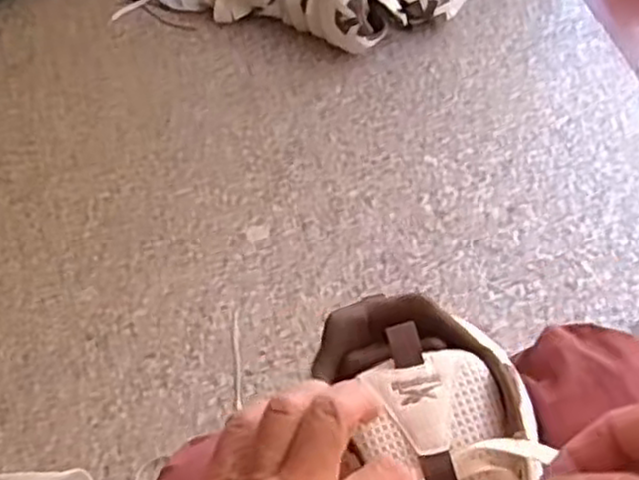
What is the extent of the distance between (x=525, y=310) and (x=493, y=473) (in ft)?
1.97

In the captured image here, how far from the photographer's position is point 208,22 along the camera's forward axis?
136.1 centimetres

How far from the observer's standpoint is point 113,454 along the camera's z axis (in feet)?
2.87

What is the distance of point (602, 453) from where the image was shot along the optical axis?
1.030ft

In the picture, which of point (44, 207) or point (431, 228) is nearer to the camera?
point (431, 228)

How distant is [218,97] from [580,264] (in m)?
0.64

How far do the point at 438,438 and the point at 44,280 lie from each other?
2.692 feet

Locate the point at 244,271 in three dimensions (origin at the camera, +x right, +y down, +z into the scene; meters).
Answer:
(-0.103, 0.044, 1.015)

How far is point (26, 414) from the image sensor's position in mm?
920

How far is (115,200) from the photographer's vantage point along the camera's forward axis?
112.3cm

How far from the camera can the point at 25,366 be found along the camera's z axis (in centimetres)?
96.0

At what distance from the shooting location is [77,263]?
105.6cm

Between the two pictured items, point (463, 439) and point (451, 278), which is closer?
point (463, 439)

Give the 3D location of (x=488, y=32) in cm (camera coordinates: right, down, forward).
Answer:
(29.1, -35.6, 126.9)

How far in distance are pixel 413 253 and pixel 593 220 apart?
0.25 m

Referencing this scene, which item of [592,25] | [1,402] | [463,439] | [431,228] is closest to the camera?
[463,439]

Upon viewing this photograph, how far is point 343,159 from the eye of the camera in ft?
3.69

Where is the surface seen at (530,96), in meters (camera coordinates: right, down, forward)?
(0.336, -0.228, 1.177)

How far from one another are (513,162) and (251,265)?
1.359 feet

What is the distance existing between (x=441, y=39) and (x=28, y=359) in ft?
2.75

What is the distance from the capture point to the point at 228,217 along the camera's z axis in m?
1.08

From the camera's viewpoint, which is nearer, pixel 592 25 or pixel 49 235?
pixel 49 235

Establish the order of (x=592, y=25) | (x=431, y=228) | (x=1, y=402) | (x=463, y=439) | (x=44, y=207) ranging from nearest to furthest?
(x=463, y=439) < (x=1, y=402) < (x=431, y=228) < (x=44, y=207) < (x=592, y=25)
